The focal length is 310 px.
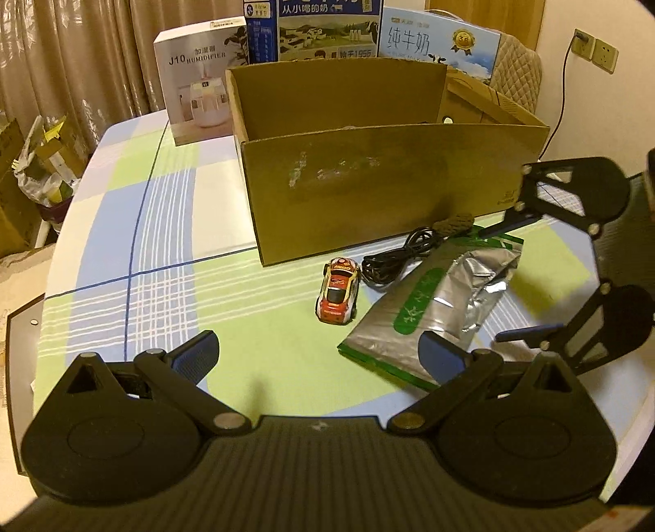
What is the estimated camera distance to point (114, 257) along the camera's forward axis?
0.931 feet

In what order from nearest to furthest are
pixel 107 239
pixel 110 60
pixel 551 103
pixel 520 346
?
pixel 520 346 → pixel 107 239 → pixel 551 103 → pixel 110 60

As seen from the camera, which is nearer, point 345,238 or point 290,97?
point 345,238

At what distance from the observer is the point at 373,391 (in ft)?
0.680

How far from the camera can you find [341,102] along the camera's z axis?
0.389m

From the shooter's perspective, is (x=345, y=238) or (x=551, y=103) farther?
(x=551, y=103)

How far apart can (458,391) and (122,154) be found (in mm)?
560

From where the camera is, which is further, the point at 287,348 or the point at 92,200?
the point at 92,200

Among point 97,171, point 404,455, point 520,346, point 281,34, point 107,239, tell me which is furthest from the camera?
point 97,171

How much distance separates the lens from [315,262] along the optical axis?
0.942 feet

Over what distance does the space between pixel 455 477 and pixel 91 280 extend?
348 millimetres

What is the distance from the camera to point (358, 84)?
373 mm

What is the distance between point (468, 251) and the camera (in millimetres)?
238

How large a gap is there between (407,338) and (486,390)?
0.131 metres

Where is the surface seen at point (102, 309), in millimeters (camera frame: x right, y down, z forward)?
(-213, 49, 242)

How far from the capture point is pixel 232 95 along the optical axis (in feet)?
0.806

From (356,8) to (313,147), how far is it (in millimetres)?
381

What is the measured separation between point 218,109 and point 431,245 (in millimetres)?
361

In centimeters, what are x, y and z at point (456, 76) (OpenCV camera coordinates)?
(20.7, -27.6, 36.8)

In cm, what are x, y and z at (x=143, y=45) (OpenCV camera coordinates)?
(-75.8, -91.9, 90.4)

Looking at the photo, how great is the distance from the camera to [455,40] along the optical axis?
1.482 ft

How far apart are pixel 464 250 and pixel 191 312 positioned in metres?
0.242

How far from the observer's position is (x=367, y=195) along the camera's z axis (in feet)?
0.822
